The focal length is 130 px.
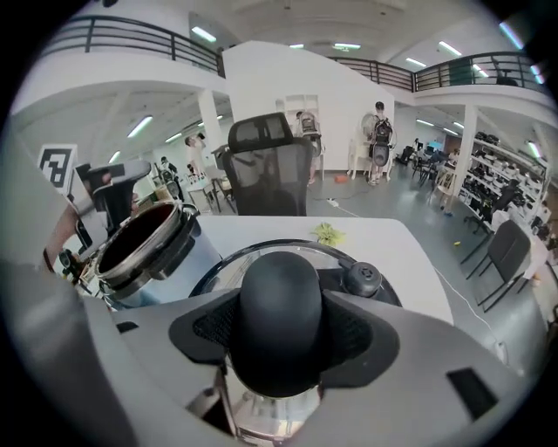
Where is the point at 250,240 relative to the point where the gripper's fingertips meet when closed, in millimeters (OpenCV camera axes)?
(-94, -5, 297)

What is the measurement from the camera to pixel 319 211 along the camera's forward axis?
195.9 cm

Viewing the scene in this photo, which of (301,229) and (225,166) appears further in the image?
(225,166)

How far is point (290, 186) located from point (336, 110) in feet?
10.00

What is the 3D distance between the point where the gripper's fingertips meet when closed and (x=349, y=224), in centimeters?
36.2

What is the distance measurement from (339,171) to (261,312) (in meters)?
3.77

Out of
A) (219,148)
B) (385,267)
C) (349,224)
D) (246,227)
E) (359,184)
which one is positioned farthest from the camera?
(359,184)

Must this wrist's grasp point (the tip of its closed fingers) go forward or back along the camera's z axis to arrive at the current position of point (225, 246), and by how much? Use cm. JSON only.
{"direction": "forward", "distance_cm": 29.3}

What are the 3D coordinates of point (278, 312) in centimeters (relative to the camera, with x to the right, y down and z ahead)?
(-0.3, 5.1, 6.9)

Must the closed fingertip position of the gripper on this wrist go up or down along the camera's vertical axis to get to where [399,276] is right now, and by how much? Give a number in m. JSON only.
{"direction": "down", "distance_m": 0.066}

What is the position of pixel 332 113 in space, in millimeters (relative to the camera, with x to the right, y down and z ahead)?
(1113, -2500, 2341)

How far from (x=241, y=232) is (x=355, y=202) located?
7.104 feet

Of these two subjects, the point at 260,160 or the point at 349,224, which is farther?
the point at 260,160

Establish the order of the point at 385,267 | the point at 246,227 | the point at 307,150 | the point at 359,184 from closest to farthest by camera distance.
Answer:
the point at 385,267 < the point at 246,227 < the point at 307,150 < the point at 359,184

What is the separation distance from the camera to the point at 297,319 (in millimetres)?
68

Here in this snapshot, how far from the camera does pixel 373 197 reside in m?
2.12

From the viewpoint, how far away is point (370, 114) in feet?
7.12

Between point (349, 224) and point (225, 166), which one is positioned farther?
point (225, 166)

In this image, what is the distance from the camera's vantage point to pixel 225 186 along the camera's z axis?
1.97 meters

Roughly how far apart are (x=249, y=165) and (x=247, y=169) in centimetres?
2.9

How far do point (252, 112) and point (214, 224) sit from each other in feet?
11.51

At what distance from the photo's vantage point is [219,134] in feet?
7.81

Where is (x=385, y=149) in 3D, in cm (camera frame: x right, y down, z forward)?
(196.3, -144.2, 193.7)

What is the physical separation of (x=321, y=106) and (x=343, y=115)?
537 mm

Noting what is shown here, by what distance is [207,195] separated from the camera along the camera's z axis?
2.39 meters

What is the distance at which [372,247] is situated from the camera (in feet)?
1.02

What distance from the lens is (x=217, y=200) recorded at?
207.9 centimetres
